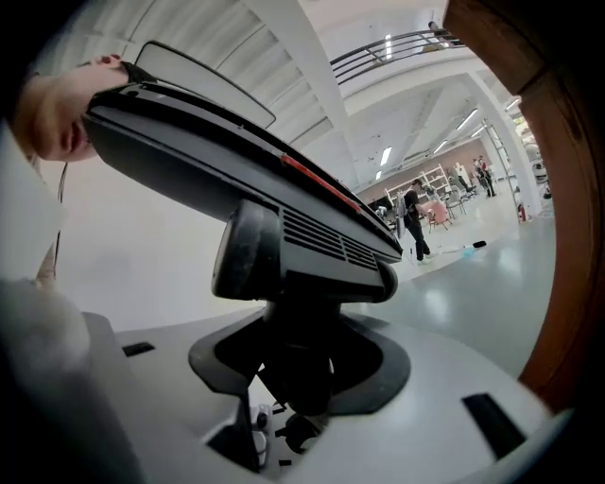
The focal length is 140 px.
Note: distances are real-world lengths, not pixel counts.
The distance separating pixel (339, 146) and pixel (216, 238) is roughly 270 centimetres.
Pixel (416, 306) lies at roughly 112 centimetres from the camera.
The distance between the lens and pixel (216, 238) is 93 centimetres.
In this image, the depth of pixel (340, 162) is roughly 305 centimetres.
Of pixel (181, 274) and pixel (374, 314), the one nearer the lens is pixel (181, 274).
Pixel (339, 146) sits 245 centimetres from the camera.
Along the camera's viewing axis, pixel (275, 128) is 160 centimetres out.
